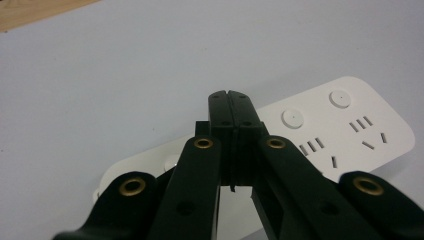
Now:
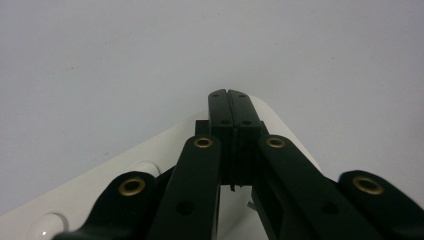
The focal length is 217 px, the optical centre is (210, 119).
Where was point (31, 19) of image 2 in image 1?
[164, 14]
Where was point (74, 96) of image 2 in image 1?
[206, 71]
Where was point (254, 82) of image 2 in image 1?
[339, 76]
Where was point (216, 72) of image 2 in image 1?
[309, 66]
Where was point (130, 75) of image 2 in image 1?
[244, 61]
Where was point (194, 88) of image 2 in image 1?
[293, 75]
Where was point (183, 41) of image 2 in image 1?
[281, 41]
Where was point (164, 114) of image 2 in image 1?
[274, 90]
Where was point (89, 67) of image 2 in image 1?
[213, 52]
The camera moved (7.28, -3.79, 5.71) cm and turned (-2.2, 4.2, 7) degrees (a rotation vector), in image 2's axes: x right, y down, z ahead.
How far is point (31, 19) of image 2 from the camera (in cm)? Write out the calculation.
In image 1: (164, 14)
Lens distortion: small
Corrected for the turn = (164, 14) rotated by (2.2, -4.2, -7) degrees = (132, 9)
Shift in x = 132 - 31 = 101 px
Pixels from centre = 132 - 210 = -78 px
Depth = (focal length · move right - pixels from centre · move ahead) / shift = (217 · 7.28 - (-78) · 5.71) / 101 = (1579.76 - (-445.38)) / 101 = 2025.14 / 101 = 20.1 cm
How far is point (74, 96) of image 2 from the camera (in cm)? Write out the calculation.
In image 1: (206, 71)
Lens distortion: small
Corrected for the turn = (206, 71) rotated by (2.2, -4.2, -7) degrees = (184, 64)
Shift in x = 184 - 74 = 110 px
Pixels from centre = 184 - 210 = -26 px
Depth = (focal length · move right - pixels from centre · move ahead) / shift = (217 · 7.28 - (-26) · 5.71) / 110 = (1579.76 - (-148.46)) / 110 = 1728.22 / 110 = 15.7 cm
